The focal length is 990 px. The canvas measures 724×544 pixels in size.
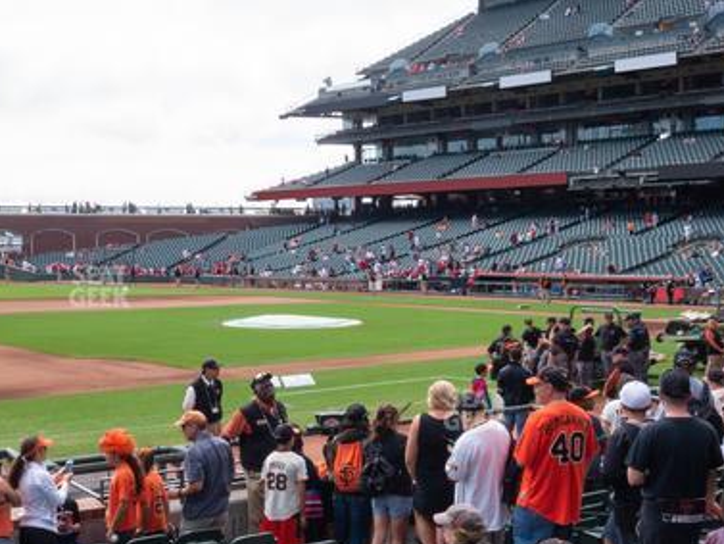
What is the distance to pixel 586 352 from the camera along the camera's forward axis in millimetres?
20075

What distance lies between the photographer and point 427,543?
29.1 ft

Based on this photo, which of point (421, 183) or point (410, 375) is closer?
point (410, 375)

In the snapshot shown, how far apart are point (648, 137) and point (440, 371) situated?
44.3 meters

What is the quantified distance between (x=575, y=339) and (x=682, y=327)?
9987 mm

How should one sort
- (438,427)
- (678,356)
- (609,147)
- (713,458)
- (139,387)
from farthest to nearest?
(609,147) → (139,387) → (678,356) → (438,427) → (713,458)

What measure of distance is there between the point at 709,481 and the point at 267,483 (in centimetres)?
401

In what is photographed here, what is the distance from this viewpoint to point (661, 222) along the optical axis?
59.1m

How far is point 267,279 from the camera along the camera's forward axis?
6715cm

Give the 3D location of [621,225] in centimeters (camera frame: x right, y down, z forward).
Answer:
(1536, -269, 6016)

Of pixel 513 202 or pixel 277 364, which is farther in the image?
pixel 513 202

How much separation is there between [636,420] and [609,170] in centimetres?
5557

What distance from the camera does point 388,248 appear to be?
229 feet

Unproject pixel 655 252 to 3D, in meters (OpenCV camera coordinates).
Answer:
(15.58, -0.97, 53.91)

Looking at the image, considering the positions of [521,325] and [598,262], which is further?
[598,262]

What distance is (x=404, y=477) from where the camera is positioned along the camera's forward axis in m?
9.00

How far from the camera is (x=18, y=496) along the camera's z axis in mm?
8451

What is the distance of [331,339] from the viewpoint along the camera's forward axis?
33.5 metres

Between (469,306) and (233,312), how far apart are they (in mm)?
11310

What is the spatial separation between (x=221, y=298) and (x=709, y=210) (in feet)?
93.9

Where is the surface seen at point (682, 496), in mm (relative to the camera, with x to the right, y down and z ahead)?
(2147, 1513, 6723)

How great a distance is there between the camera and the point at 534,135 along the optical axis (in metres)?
72.9

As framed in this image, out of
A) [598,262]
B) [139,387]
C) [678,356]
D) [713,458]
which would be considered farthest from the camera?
[598,262]
